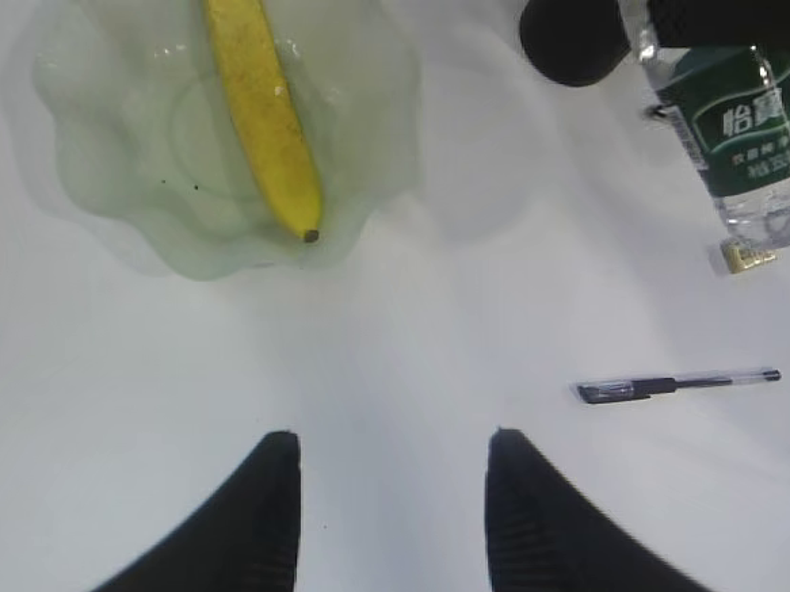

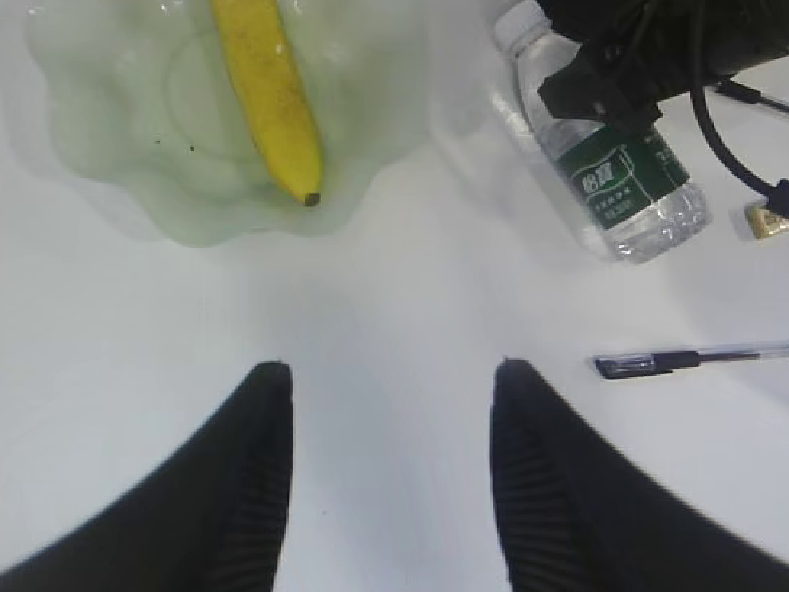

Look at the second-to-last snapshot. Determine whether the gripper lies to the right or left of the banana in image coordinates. right
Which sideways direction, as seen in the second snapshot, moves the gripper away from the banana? right
